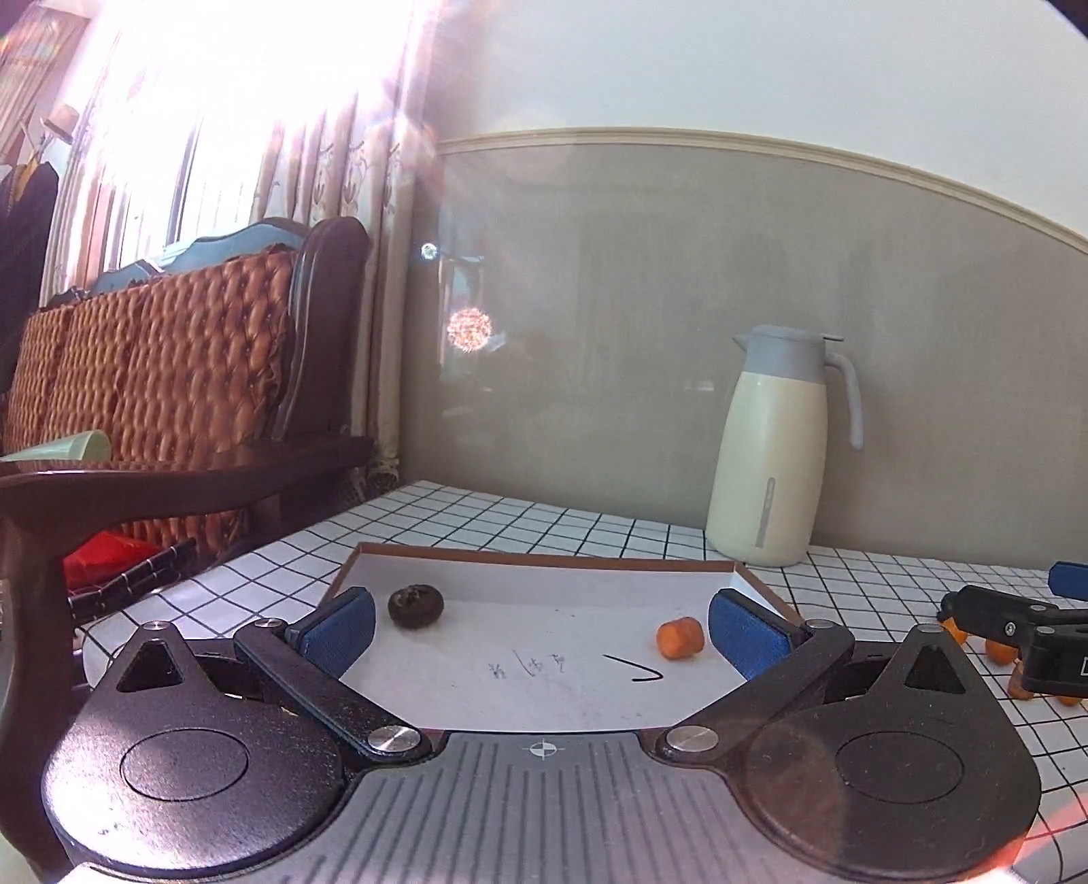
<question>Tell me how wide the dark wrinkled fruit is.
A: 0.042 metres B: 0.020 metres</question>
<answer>A: 0.042 metres</answer>
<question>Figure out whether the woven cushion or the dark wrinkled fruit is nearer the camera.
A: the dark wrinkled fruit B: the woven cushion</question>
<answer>A: the dark wrinkled fruit</answer>
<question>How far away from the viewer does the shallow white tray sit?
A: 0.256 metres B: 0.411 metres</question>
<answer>B: 0.411 metres</answer>
